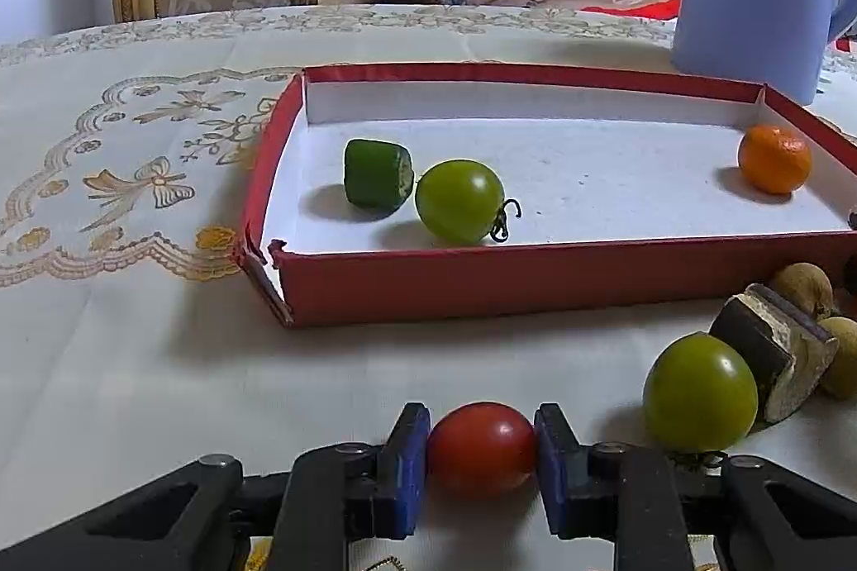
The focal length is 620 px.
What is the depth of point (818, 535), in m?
0.074
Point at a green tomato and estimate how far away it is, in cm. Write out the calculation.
Location: (461, 196)
Edges: (420, 180), (495, 218)
Size in the image = √((495 - 420)² + (218 - 180)²) = 84 px
Real size ≈ 3.3 cm
Depth = focal length · real size / size in the image = 620 · 3.3 / 84 = 24.4 cm
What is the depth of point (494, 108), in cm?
36.6
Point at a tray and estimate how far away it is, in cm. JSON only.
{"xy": [635, 200], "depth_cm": 30.0}
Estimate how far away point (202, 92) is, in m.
0.396
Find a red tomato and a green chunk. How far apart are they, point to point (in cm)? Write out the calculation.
Red tomato: at (484, 445), depth ≈ 13.3 cm
Green chunk: at (378, 169), depth ≈ 25.5 cm
Offset in the image plane ≈ 9.2 cm
Depth offset = 25.5 - 13.3 = 12.2 cm
Total distance = √(offset in the image plane² + depth offset²) = √(9.2² + 12.2²) = 15.3 cm
